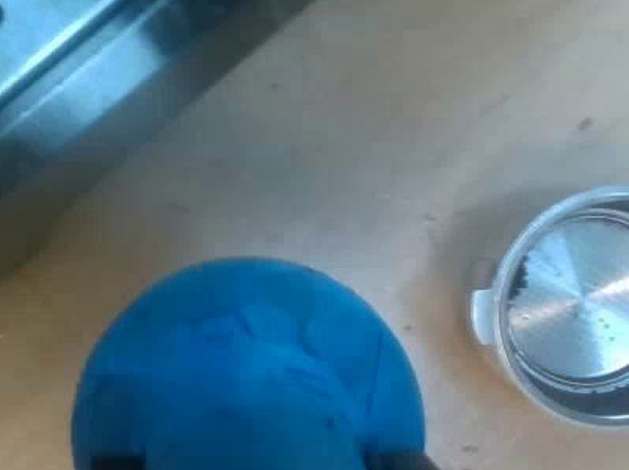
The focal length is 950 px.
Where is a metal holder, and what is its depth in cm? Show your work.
Position in the image: (598, 306)
Edge pixels: (585, 191), (585, 423)
Span in pixels = 423 − 191 = 232 px
Physical span ≈ 5.8 cm
Depth = focal length × physical span ÷ span in pixels = 950 × 5.8 ÷ 232 = 23.8 cm
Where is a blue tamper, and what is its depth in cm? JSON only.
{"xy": [248, 389], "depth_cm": 10.7}
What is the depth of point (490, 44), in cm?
27.1
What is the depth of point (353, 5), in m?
0.268
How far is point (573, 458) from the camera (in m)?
0.270
